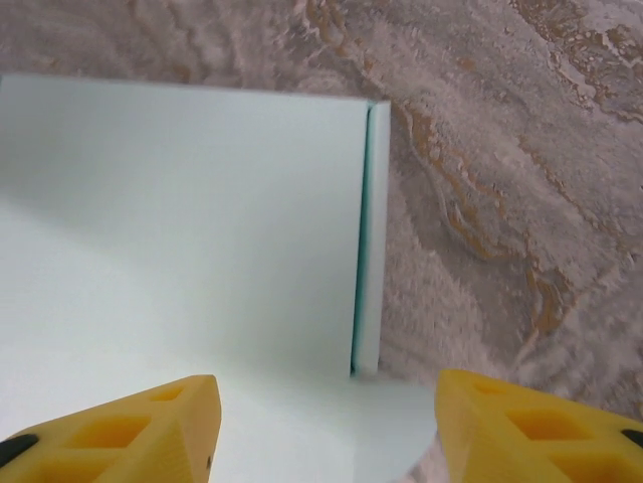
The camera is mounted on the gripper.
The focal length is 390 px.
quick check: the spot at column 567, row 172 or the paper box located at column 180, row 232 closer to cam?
paper box located at column 180, row 232
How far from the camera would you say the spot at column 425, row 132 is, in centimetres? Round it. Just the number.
19
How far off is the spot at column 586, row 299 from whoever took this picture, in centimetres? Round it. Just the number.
18
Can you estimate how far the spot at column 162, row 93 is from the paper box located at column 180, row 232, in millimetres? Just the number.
52
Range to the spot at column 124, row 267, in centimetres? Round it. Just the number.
13
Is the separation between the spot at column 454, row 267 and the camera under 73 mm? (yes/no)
No
